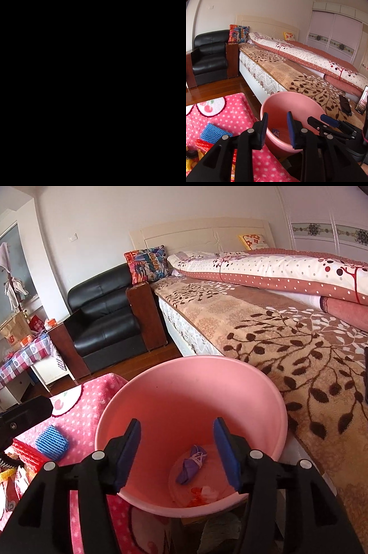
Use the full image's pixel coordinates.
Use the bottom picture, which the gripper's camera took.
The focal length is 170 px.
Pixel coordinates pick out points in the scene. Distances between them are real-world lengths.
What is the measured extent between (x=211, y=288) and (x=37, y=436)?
0.789 metres

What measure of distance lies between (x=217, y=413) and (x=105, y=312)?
1582 millimetres

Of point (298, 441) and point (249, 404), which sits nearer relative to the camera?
point (298, 441)

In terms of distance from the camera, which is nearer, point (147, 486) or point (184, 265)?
point (147, 486)

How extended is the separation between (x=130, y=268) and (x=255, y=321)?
1494 millimetres

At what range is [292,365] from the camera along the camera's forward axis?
231 mm

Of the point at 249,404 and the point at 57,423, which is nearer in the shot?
the point at 249,404

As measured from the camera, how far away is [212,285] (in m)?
0.751

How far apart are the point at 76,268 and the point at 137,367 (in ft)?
4.556

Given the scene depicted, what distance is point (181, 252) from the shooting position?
4.394 ft

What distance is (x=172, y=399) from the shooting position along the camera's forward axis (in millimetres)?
293

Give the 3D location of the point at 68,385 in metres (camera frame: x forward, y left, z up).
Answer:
(1.369, 1.080, -0.138)

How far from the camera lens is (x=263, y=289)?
532 mm

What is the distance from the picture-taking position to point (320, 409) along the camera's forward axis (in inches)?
6.42

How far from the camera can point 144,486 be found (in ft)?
0.624

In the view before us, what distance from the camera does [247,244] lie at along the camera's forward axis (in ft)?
5.038

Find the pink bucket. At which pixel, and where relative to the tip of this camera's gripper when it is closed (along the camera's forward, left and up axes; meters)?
(253, 384), offset (0.094, -0.096, 0.024)

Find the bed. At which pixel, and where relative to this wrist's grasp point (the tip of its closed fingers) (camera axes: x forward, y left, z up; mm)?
[264, 321], offset (218, -181, 150)

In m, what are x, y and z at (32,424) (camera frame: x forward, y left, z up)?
(0.085, 0.108, -0.038)
